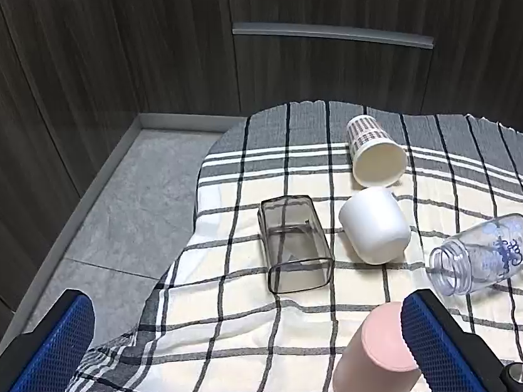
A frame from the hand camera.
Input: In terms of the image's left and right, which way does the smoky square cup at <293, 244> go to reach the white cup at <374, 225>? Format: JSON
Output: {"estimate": "right"}
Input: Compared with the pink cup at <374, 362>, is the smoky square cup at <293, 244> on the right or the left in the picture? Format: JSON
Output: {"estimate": "left"}
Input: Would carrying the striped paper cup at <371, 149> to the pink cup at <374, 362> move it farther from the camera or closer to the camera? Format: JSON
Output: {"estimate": "closer"}
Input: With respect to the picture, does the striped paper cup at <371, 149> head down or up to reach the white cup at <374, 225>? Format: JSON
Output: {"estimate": "down"}
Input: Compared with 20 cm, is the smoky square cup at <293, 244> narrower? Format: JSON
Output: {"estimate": true}
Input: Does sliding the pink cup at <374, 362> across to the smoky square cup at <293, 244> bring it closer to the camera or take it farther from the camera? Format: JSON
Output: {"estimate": "farther"}
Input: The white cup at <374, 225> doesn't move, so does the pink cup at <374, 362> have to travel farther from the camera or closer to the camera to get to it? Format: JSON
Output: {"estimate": "farther"}
